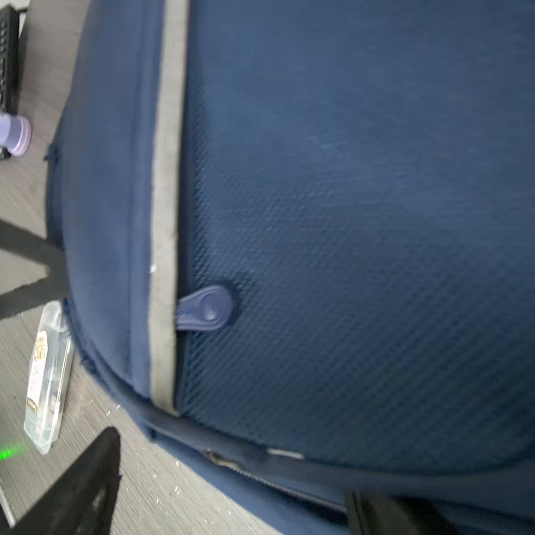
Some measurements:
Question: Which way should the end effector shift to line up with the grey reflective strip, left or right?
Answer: left

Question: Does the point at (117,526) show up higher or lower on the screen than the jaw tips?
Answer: lower

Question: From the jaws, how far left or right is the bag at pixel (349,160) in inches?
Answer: 1.2 inches to the right

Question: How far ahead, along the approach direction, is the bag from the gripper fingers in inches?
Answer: 0.6 inches

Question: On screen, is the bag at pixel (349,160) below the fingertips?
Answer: no

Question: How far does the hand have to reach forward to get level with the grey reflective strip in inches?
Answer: 2.5 inches

